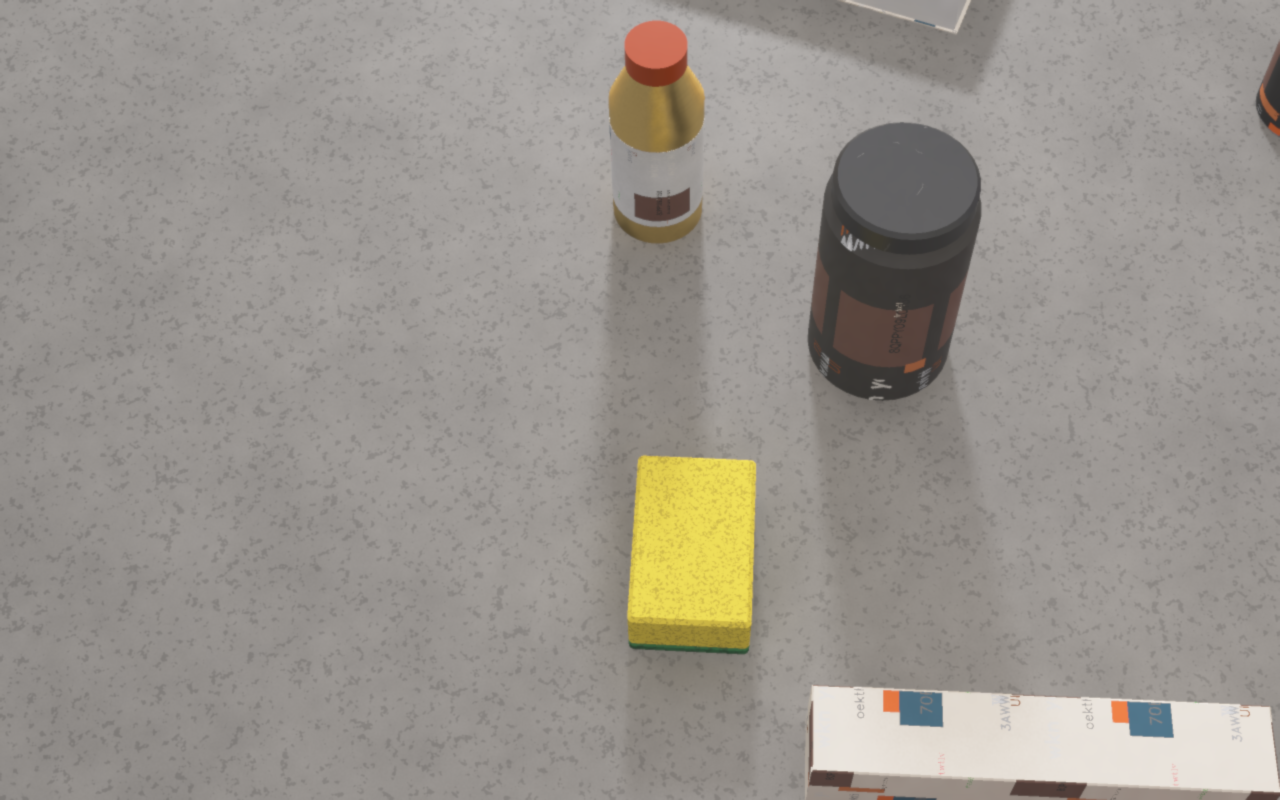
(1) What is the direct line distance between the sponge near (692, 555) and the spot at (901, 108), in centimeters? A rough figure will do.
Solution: 31
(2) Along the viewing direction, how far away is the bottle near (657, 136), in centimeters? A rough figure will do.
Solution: 88
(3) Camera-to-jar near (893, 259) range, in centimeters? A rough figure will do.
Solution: 80
